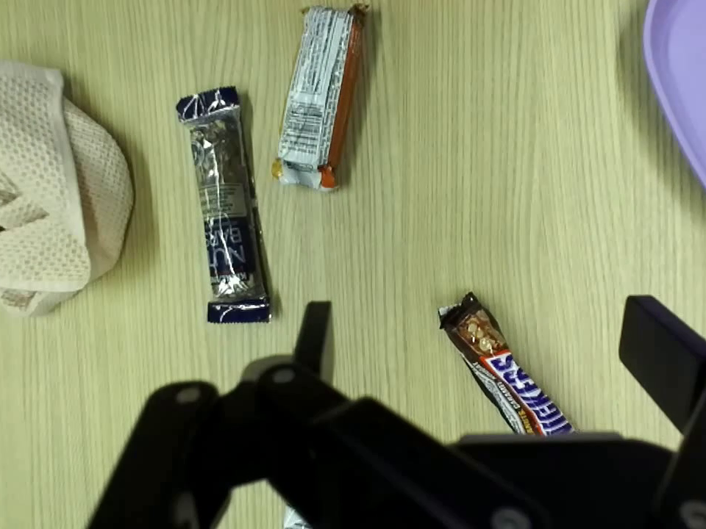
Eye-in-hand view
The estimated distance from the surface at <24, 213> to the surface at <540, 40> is 0.363 metres.
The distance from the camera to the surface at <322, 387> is 0.112 metres.
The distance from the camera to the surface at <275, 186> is 0.386 metres.
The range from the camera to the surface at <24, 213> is 0.381 metres.
